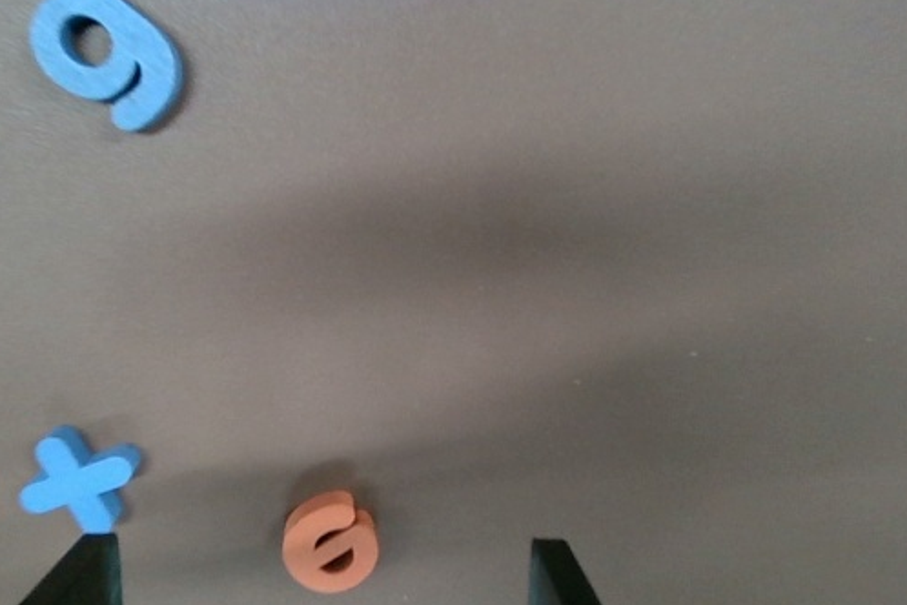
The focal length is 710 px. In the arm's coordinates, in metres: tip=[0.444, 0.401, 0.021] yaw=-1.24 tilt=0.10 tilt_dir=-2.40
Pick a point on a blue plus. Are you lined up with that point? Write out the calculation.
Blue plus: at (79, 478)
Spot straight below the gripper: (332, 505)
Offset right in the picture: about -0.064 m
Offset up in the picture: about 0.010 m
Picture right, in the arm's axes = (cos(yaw), sin(yaw)) = (cos(-1.24), sin(-1.24)) = (0.325, -0.946)
Picture up, in the arm's axes = (-sin(yaw), cos(yaw)) = (0.946, 0.325)
Move = offset right * picture right + offset up * picture up = -0.064 * (0.325, -0.946) + 0.010 * (0.946, 0.325) = (-0.011, 0.064) m
New position = tip + move = (0.444, 0.401) + (-0.011, 0.064) = (0.433, 0.465) m
Distance to move = sqrt((-0.011)^2 + 0.064^2) = 0.065 m
Lined up (within 0.02 m)? 0.065 >= 0.02, so no
